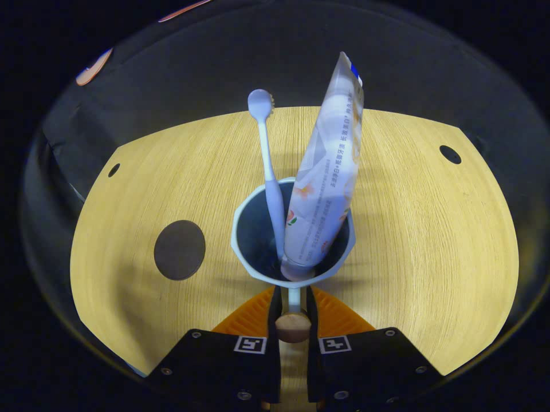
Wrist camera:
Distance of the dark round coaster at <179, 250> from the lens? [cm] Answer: Around 22 cm.
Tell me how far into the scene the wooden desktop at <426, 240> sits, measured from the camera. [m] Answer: Its depth is about 0.17 m.
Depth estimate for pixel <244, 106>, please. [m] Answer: 0.36 m.
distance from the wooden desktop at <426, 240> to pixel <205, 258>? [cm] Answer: Estimated: 27 cm.
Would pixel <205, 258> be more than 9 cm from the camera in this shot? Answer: Yes.
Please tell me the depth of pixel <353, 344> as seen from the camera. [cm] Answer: Somewhere near 5 cm.
